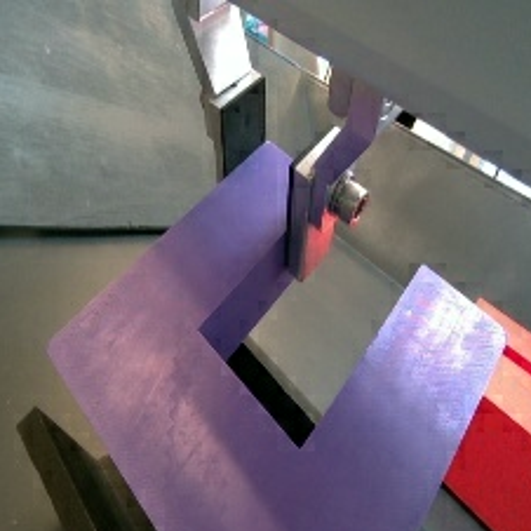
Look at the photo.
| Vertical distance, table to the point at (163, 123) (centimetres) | 5.9 |
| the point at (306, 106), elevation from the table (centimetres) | 11.1 |
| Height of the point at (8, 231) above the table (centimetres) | 0.0 |
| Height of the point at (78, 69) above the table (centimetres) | 7.3 |
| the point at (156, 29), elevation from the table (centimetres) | 11.1 |
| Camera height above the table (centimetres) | 12.5 |
